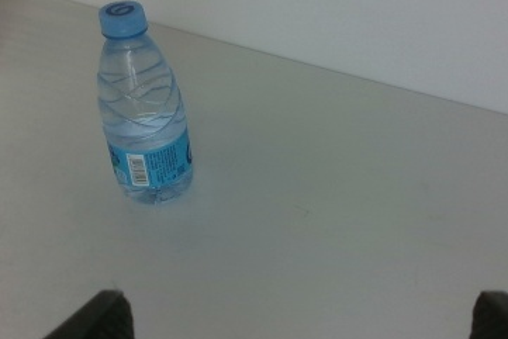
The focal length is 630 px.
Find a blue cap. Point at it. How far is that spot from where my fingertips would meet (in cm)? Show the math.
Where the fingertips would meet: pixel (300, 337), depth: about 11.9 cm
Blue cap: pixel (121, 14), depth: about 44.4 cm
Ahead = object depth - fingertip depth = 44.4 - 11.9 = 32.5 cm
Right of the fingertips: about -10.4 cm
Down from the fingertips: about -13.8 cm
Distance = sqrt(ahead^2 + right^2 + down^2) = sqrt(32.5^2 + (-10.4)^2 + (-13.8)^2) = 36.8 cm
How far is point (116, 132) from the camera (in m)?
0.49
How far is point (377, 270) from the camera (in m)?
0.48
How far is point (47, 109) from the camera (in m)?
0.65
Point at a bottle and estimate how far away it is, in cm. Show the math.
Pixel: (140, 99)
Opposite edges: (122, 2), (159, 201)
Size in pixels = sqrt((159 - 122)^2 + (201 - 2)^2) = 202 px
Real size: about 16.6 cm
Distance from the camera = focal length * real size / size in pixels = 630 * 16.6 / 202 = 51.8 cm
